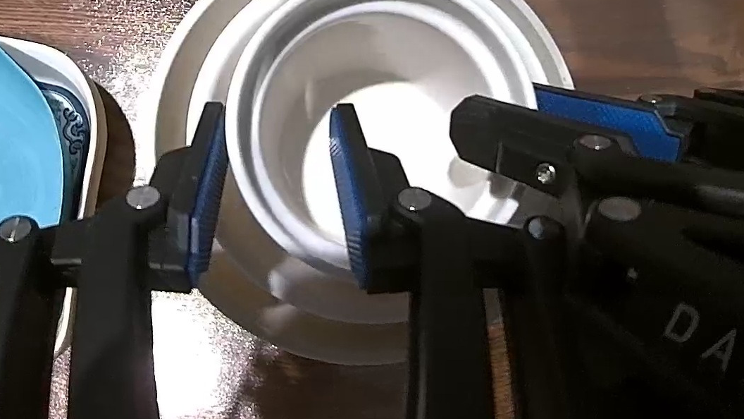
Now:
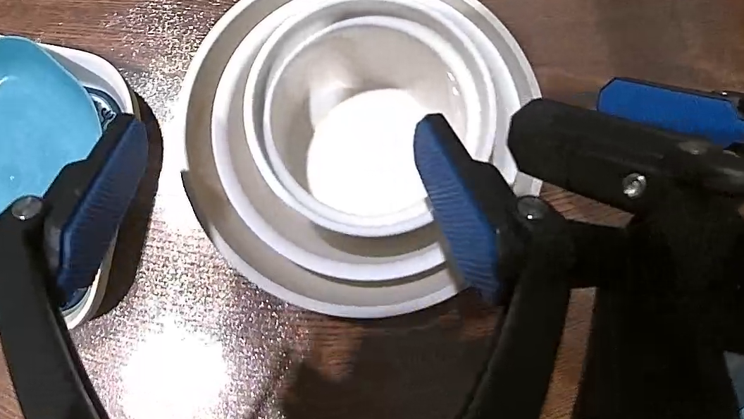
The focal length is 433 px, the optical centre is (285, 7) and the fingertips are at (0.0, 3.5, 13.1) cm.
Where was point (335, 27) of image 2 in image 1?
[333, 12]
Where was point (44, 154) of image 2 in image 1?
[2, 163]
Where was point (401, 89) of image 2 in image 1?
[412, 82]
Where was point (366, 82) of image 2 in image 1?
[372, 75]
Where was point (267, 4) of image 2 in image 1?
out of view
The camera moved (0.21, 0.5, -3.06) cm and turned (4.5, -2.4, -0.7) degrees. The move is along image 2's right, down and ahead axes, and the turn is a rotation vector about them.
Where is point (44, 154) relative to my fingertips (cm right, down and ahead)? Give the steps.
Same point in image 1: (2, 163)
Lens distortion: too large to triangulate
Estimated depth ≈ 17.7 cm
Right of the camera ≈ -11.6 cm
Down from the camera ≈ 7.0 cm
From the fingertips = (right, down, depth) - fingertips = (-11.6, 7.0, 17.7) - (0.0, 3.5, 13.1) = (-11.6, 3.5, 4.6) cm
Between the fingers? no
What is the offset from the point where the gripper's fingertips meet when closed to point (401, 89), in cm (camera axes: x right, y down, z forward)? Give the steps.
Same point in image 1: (412, 82)
Lens distortion: small
Without the rotation = (412, 82) rotated by (-4.5, 2.4, 0.7) degrees = (433, 121)
Parallax in x = 433 - 401 = 32 px
Pixels from centre = 433 - 285 = 148 px
Depth = (focal length · move right - pixels from centre · move ahead) / parallax = (433 · 0.21 - 148 · (-3.06)) / 32 = (90.93 - (-452.88)) / 32 = 543.81 / 32 = 17.0 cm
Right of the camera ≈ 4.7 cm
Down from the camera ≈ 3.3 cm
From the fingertips = (right, down, depth) - fingertips = (4.7, 3.3, 17.0) - (0.0, 3.5, 13.1) = (4.7, -0.2, 3.9) cm
Between the fingers? no
